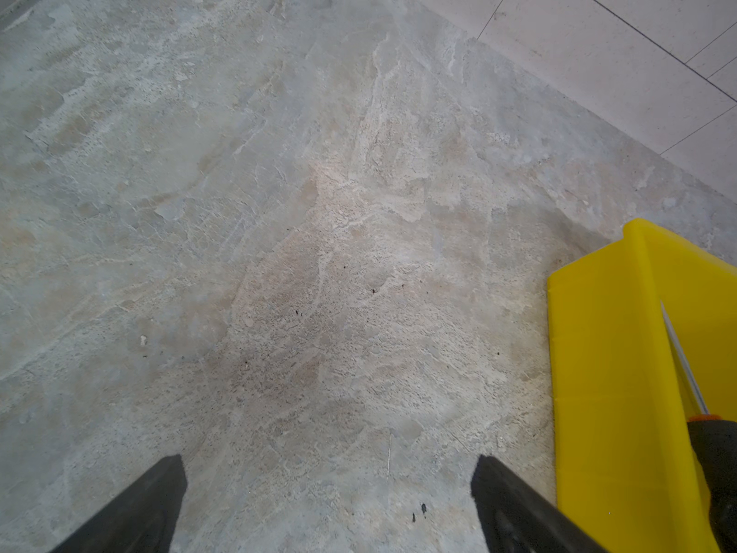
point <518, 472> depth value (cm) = 21
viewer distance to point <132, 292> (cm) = 16
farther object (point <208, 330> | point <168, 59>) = point <168, 59>
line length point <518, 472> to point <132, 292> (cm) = 26
